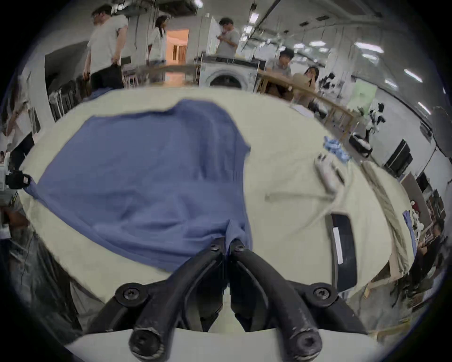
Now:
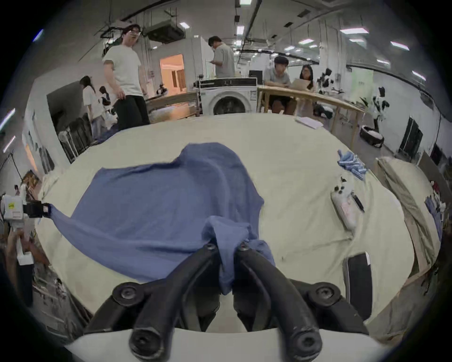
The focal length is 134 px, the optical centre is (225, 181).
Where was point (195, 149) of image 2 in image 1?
[190, 103]
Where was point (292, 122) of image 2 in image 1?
[286, 106]
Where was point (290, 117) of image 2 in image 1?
[284, 102]
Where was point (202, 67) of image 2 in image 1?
[206, 47]
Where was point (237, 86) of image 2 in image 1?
[238, 66]
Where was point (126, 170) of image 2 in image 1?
[118, 116]
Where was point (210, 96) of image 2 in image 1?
[209, 71]
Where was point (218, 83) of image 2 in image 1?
[220, 60]
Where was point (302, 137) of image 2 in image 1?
[292, 117]
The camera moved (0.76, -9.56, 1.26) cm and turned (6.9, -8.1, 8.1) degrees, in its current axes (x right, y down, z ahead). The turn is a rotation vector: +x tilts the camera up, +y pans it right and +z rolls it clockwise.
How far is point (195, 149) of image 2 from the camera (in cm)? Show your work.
Match in image 1: (190, 103)
Lens distortion: too large to triangulate
Estimated depth ≈ 40.9 cm
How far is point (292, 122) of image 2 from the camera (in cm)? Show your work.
Match in image 1: (286, 106)
Lens distortion: too large to triangulate
Estimated depth ≈ 74.3 cm
